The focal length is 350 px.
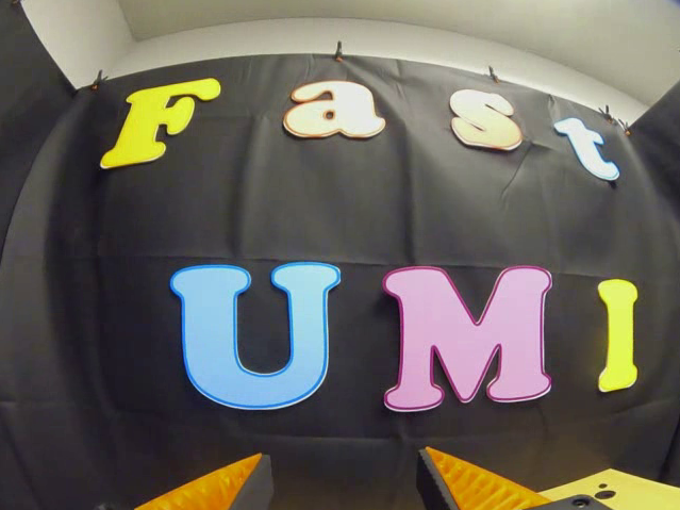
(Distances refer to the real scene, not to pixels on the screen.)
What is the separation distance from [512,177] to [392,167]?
0.895 ft

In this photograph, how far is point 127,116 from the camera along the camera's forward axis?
2.413 feet

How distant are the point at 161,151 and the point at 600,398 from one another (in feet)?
4.065

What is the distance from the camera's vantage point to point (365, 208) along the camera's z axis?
67.8 cm

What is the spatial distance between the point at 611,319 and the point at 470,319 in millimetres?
386

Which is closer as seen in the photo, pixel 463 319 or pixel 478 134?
pixel 463 319

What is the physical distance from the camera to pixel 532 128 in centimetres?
72.3

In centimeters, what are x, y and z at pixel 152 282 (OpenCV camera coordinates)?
(-39.1, 5.3, 63.4)

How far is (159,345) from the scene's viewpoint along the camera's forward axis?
23.81 inches

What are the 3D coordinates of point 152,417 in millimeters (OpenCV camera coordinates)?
(-407, 377, 568)

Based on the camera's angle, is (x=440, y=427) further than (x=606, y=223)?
No

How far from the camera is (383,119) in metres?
0.736

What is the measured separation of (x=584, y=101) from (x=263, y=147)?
1014 millimetres

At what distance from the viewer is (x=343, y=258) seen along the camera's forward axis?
2.146 feet

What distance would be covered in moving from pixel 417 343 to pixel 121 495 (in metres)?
0.827

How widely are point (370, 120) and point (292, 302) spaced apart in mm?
497

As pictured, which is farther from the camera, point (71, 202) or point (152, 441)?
point (71, 202)

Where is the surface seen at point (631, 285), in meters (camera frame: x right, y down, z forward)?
(0.729, 0.049, 0.620)

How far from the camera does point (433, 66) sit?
2.525 feet

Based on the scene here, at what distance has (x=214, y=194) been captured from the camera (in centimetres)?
68.0

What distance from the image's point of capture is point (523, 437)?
0.545 meters
